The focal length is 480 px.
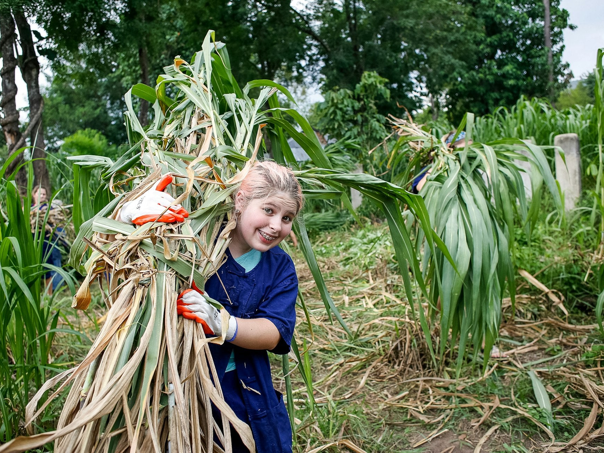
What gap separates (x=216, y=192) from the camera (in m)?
1.19

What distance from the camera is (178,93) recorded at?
64.4 inches

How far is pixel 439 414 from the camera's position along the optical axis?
2.25 m

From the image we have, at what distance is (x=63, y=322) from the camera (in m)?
3.15

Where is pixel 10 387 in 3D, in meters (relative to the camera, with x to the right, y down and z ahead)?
(-0.96, 0.53, 1.59)

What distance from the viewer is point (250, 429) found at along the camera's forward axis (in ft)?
3.44

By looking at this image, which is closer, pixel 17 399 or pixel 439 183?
pixel 17 399

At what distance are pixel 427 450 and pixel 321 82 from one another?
1184 centimetres

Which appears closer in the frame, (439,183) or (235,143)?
(235,143)

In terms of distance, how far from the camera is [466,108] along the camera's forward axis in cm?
1675

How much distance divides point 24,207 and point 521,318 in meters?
2.89

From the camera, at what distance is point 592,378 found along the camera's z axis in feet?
7.52

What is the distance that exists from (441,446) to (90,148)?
11.7 metres

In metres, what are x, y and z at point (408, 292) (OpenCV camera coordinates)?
(0.33, 0.21, 1.52)

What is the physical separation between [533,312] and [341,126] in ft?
15.1

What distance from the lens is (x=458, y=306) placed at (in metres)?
2.27

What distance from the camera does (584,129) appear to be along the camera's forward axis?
4344mm

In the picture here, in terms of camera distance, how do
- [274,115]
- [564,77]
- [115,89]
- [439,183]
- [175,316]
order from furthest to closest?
[115,89] > [564,77] > [439,183] > [274,115] > [175,316]

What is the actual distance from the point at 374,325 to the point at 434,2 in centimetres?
1128

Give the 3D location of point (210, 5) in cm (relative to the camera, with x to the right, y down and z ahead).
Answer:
(-173, -417, 912)

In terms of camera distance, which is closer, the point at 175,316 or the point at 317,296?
the point at 175,316

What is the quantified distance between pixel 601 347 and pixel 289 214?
202cm

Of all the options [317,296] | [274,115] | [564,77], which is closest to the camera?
[274,115]
